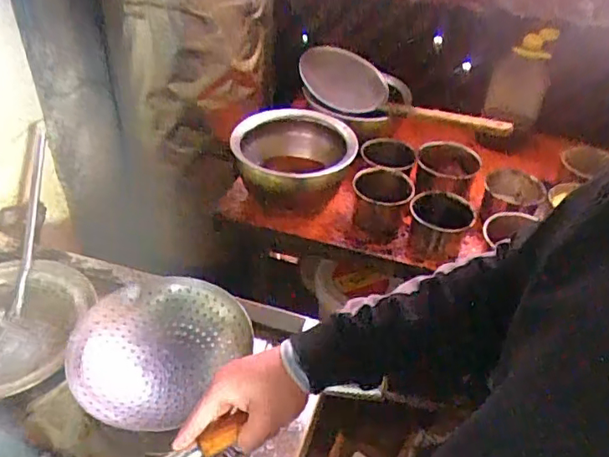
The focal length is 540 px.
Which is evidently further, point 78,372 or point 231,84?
point 231,84

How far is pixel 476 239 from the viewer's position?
122.7 centimetres

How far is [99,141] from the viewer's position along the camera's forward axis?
1.409 m

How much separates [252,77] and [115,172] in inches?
17.98

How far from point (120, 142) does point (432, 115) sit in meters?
0.811

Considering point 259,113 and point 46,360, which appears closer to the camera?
point 46,360

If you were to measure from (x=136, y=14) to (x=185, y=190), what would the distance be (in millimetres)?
588

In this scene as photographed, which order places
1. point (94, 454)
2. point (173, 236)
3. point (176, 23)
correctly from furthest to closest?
point (173, 236) → point (176, 23) → point (94, 454)

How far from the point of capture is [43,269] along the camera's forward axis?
3.315 feet

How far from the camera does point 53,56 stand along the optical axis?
4.036 ft

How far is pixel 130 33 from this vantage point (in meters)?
1.137

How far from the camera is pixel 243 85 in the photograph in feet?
4.733

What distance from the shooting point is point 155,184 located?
152.3cm

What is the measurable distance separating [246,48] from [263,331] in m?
0.705

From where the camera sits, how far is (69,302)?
0.961m

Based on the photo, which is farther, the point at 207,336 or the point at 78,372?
the point at 207,336

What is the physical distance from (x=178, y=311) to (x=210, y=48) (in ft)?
2.027

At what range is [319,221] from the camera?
1.282 m

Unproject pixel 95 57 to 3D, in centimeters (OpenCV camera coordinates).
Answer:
(-47.6, -39.1, 123.7)

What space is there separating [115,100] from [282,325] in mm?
739

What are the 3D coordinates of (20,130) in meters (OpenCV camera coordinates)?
(-0.607, -0.210, 1.159)

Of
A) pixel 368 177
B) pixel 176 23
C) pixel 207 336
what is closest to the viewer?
pixel 207 336

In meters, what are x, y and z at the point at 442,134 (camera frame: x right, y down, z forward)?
(0.365, -0.248, 1.427)
